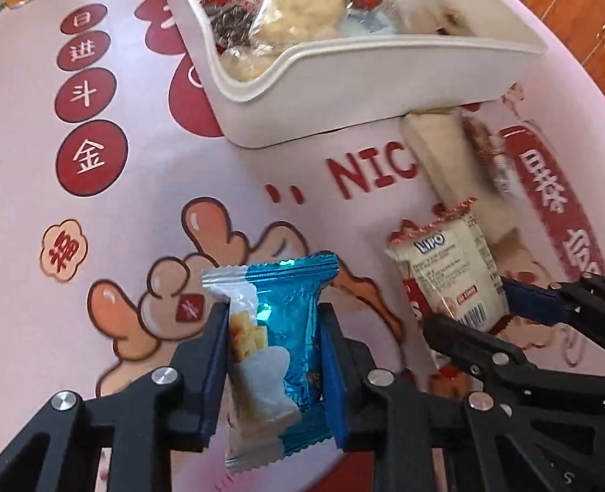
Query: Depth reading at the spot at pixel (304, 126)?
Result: 0.202 m
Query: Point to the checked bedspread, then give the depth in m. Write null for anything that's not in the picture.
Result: null
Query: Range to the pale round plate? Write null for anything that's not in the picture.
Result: null
